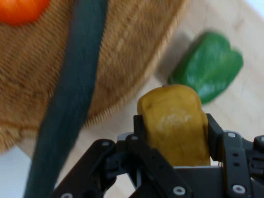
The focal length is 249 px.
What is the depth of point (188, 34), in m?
0.341
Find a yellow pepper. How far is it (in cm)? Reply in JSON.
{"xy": [175, 123], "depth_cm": 17.0}
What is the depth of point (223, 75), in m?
0.283
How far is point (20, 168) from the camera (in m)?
0.299
